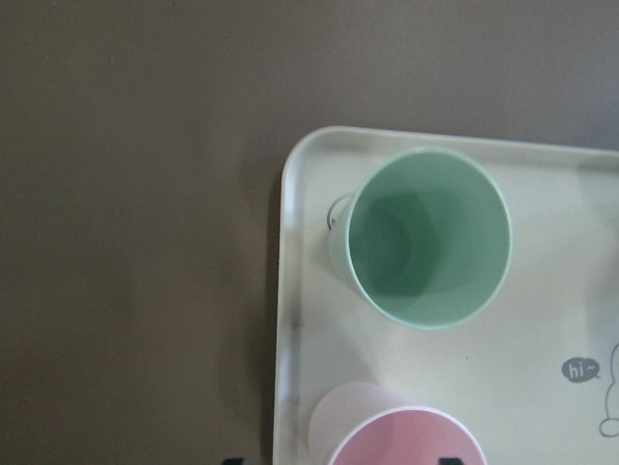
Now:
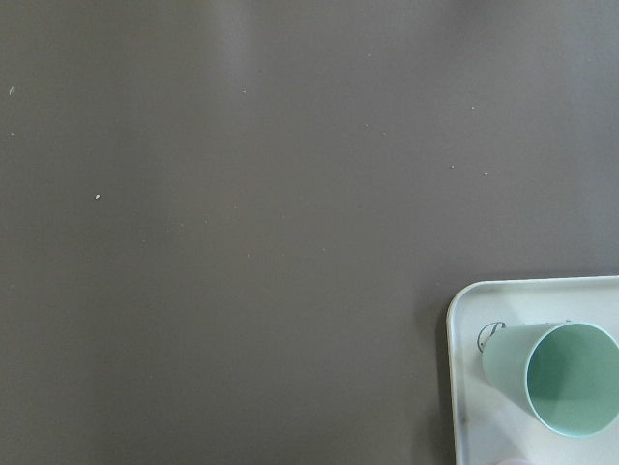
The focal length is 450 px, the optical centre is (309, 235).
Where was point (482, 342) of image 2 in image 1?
[333, 218]
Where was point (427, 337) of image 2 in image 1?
[256, 205]
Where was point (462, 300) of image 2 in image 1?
[308, 155]
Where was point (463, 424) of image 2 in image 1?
[294, 330]
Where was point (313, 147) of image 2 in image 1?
out of view
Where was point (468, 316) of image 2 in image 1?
[318, 179]
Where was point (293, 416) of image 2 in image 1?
[37, 297]
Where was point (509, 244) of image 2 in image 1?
[387, 91]
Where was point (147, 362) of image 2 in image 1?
out of view
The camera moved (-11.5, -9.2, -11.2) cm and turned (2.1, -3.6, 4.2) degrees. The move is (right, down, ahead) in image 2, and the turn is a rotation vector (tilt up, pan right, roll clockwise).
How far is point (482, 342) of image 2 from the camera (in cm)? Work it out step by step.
Match in image 1: (333, 218)
Lens distortion: small
Without the rotation = (333, 218) rotated by (-2.1, 3.6, -4.2) degrees = (361, 232)
Parallax in x = 361 - 482 = -121 px
Pixels from centre = 361 - 309 = 52 px
Depth = (focal length * move right - pixels from centre * move ahead) / parallax = (450 * (-11.5) - 52 * (-11.2)) / (-121) = (-5175 - (-582.4)) / (-121) = -4592.6 / (-121) = 38.0 cm
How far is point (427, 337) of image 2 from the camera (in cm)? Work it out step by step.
Match in image 1: (256, 205)
Lens distortion: small
Without the rotation = (256, 205) rotated by (-2.1, 3.6, -4.2) degrees = (283, 225)
Parallax in x = 283 - 427 = -144 px
Pixels from centre = 283 - 309 = -26 px
Depth = (focal length * move right - pixels from centre * move ahead) / parallax = (450 * (-11.5) - (-26) * (-11.2)) / (-144) = (-5175 - 291.2) / (-144) = -5466.2 / (-144) = 38.0 cm
